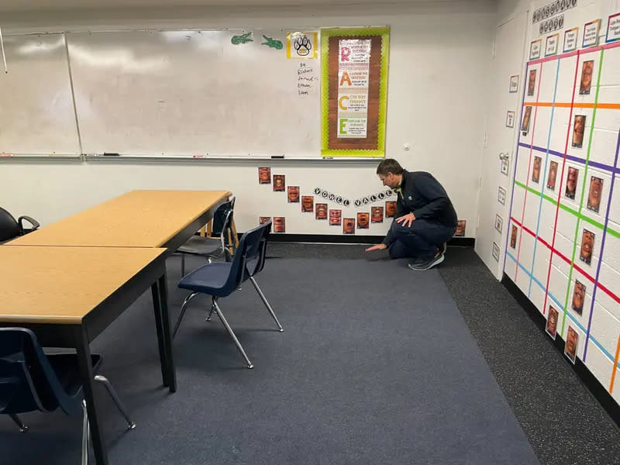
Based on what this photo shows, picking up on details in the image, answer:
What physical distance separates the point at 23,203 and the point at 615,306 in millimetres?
5238

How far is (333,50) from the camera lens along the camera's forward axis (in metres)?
4.15

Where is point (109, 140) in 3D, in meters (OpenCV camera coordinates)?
(-1.98, -0.91, 4.55)

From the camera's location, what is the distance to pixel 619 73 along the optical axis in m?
2.06

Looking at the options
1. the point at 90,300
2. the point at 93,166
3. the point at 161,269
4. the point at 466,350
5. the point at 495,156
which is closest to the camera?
the point at 90,300

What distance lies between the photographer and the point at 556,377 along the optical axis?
240cm

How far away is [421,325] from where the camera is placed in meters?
2.97

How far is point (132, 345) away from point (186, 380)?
570mm

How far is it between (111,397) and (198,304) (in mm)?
1374

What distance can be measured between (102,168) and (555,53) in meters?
4.07

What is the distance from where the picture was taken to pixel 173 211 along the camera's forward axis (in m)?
3.16

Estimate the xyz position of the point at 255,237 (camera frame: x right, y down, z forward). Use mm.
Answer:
(-300, 28, 2523)

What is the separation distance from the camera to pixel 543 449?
74.7 inches

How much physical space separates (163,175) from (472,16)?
3.23 m

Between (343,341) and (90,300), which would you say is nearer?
(90,300)

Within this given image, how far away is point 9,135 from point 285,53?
291cm

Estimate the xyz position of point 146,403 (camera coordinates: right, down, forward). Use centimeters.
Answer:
(-80, 83, 224)

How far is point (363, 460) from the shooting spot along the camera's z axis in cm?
187

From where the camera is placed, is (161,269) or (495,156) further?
(495,156)

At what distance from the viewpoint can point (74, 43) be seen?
4.33 m

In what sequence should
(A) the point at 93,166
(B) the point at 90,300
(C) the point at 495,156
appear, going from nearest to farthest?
1. (B) the point at 90,300
2. (C) the point at 495,156
3. (A) the point at 93,166

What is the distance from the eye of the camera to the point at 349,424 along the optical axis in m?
2.08

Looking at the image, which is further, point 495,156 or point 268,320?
point 495,156
